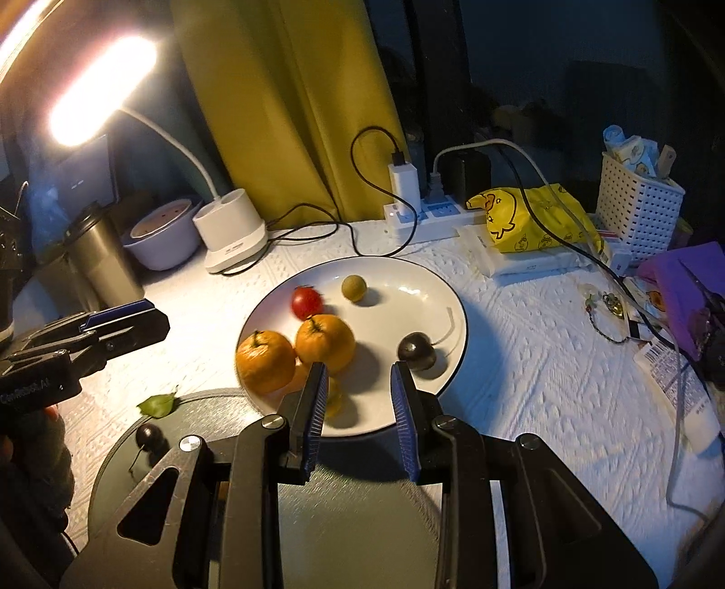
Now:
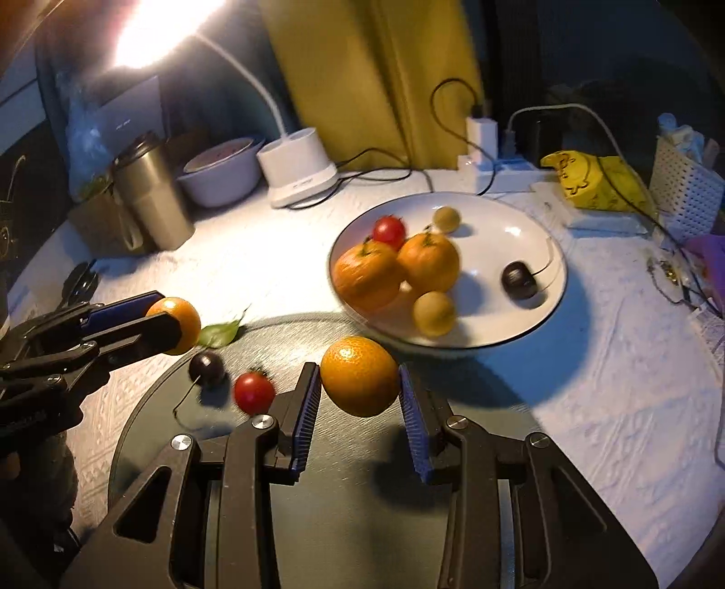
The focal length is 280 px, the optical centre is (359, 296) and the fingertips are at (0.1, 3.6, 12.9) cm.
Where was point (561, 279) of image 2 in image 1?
[461, 346]
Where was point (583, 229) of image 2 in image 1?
[512, 273]
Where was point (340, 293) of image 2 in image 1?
[241, 379]
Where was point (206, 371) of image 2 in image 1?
[148, 441]
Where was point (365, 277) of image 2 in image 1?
[255, 369]
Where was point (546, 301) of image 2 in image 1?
[444, 372]
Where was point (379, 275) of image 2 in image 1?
[266, 367]
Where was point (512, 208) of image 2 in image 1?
[424, 268]
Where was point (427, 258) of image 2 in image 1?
[313, 346]
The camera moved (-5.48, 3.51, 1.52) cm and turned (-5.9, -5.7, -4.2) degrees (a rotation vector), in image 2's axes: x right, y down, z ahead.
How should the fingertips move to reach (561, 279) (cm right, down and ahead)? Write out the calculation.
Same point in image 1: (461, 346)
Lens distortion: too large to triangulate
Depth: about 14.9 cm
Right of the camera: about 13.3 cm
Down from the camera: about -1.1 cm
Offset = (right, down, depth) - fingertips = (13.3, -1.1, 14.9) - (0.1, 3.6, 12.9) = (13.2, -4.7, 2.0) cm
Between the fingers? no
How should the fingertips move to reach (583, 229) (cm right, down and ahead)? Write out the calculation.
Same point in image 1: (512, 273)
Lens distortion: too large to triangulate
Depth: about 21.1 cm
Right of the camera: about 22.9 cm
Down from the camera: about -6.9 cm
Offset = (right, down, depth) - fingertips = (22.9, -6.9, 21.1) - (0.1, 3.6, 12.9) = (22.8, -10.5, 8.2) cm
Between the fingers? no
